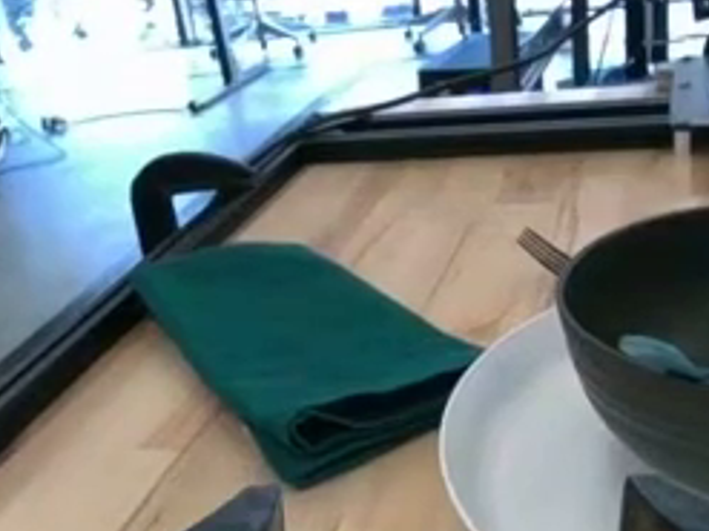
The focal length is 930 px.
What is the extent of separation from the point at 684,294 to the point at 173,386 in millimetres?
257

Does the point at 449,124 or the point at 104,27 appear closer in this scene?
the point at 449,124

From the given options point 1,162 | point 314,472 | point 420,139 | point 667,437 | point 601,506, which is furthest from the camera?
point 1,162

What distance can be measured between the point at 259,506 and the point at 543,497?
10.77 inches

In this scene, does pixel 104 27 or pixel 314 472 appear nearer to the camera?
pixel 314 472

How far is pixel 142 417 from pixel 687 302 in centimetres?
26.2

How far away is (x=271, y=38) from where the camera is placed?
16.455ft

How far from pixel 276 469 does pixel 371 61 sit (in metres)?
4.587

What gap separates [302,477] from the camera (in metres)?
0.385

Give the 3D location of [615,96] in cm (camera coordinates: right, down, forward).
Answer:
(22.5, -14.4, 81.8)

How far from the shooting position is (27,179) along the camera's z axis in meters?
4.265

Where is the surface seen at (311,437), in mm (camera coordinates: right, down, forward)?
(-18, 74, 393)

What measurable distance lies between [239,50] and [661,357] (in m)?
4.937

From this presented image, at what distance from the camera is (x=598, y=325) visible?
0.364m

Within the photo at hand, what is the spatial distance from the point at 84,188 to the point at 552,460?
3.862m

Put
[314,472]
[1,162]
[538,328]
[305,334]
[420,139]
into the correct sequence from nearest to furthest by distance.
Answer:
1. [314,472]
2. [538,328]
3. [305,334]
4. [420,139]
5. [1,162]

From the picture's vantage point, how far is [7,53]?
517.8 cm

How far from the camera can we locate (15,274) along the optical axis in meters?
3.216

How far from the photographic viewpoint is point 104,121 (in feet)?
16.227

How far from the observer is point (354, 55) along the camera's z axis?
5.038 m

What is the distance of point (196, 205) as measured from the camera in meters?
0.753

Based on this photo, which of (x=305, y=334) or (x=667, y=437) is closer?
(x=667, y=437)

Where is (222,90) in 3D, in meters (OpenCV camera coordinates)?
(-0.681, -0.892, 4.917)
